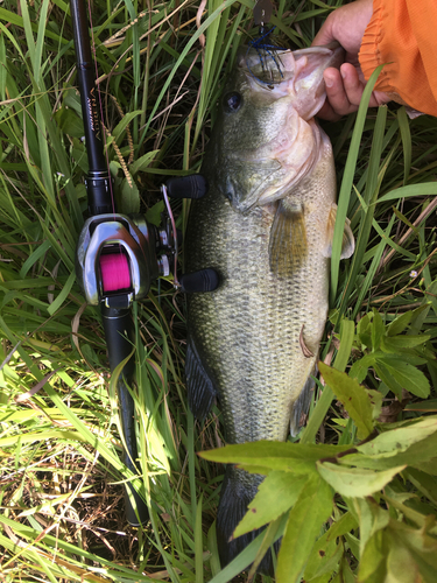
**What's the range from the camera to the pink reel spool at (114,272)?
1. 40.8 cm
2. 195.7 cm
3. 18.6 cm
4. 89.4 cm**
1

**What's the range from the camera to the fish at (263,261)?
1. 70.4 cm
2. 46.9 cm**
2

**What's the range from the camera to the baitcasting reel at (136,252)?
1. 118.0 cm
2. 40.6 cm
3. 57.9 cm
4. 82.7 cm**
2

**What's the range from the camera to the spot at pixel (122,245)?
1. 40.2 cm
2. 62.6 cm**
1

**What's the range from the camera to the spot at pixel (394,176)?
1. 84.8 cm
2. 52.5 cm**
2

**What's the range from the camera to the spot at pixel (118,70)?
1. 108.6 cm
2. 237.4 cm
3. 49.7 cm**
3

